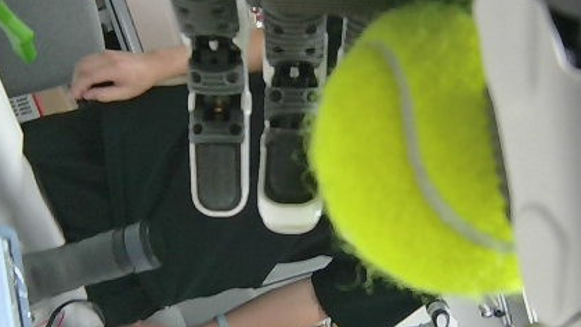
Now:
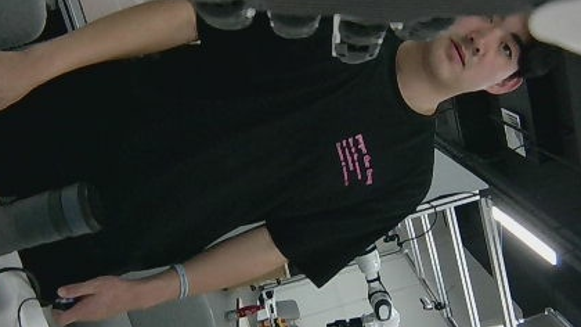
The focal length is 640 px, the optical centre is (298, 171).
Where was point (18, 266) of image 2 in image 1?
[84, 298]
